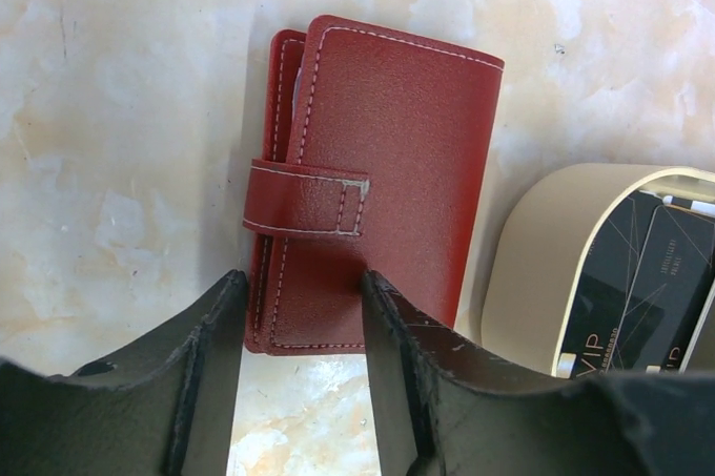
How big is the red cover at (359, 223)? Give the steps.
Actual size ~ 10.3 cm
Endpoints: (339, 352), (391, 29)
Size in pixels = sqrt((391 - 339)**2 + (352 - 29)**2) = 327 px
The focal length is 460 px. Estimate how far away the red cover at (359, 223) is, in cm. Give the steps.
Distance = focal length * actual size / size in pixels = 460 * 10.3 / 327 = 14.5 cm
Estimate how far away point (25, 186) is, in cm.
13.2
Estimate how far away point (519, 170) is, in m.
0.18
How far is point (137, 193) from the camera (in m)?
0.14
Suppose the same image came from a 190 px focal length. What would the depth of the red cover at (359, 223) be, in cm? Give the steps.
Distance = focal length * actual size / size in pixels = 190 * 10.3 / 327 = 6.0 cm
